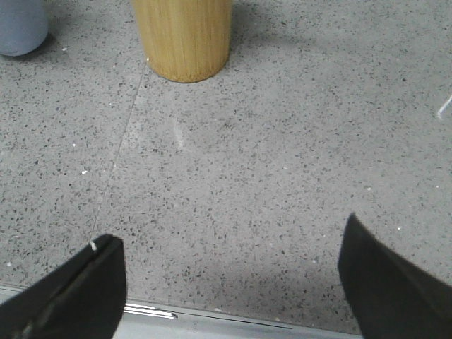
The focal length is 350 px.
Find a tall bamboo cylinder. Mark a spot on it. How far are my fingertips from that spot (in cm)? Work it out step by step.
Where the fingertips would meet: pixel (232, 256), depth ≈ 11.7 cm
Tall bamboo cylinder: pixel (184, 33), depth ≈ 26.4 cm
Ahead = object depth - fingertip depth = 26.4 - 11.7 = 14.7 cm
Right of the fingertips ≈ -3.2 cm
Down from the fingertips ≈ -12.8 cm
Total distance = √(ahead² + right² + down²) = √(14.7² + (-3.2)² + (-12.8)²) = 19.8 cm
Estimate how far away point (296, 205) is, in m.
0.262
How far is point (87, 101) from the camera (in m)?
0.303
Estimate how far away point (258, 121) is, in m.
0.297
